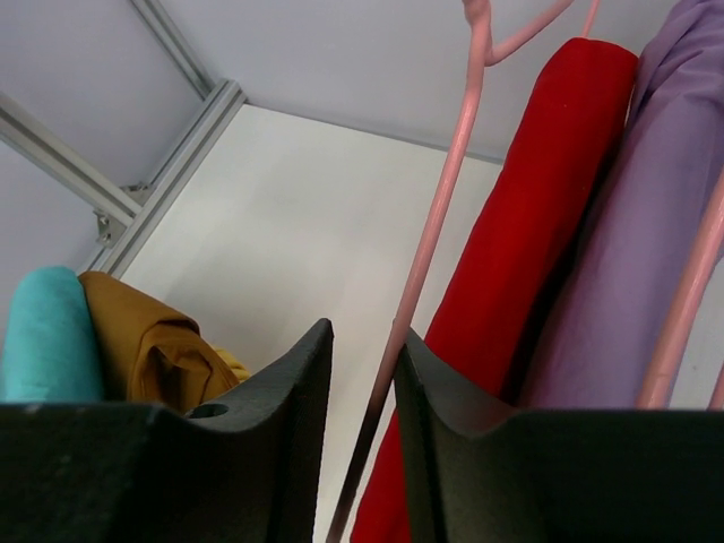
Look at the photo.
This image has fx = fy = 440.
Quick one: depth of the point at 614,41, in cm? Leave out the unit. 38.2
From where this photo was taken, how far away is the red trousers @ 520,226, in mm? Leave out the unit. 209
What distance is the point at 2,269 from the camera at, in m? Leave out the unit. 0.628
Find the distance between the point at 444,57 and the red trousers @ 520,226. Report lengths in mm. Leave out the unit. 354
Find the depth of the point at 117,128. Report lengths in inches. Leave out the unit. 27.4
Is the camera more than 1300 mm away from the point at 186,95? No.
